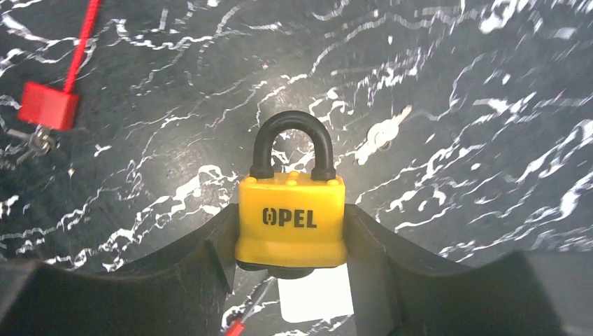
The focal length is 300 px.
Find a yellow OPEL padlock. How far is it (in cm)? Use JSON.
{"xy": [291, 202], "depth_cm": 12.3}
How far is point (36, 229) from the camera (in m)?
0.277
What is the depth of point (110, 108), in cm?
26.6
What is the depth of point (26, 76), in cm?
25.5
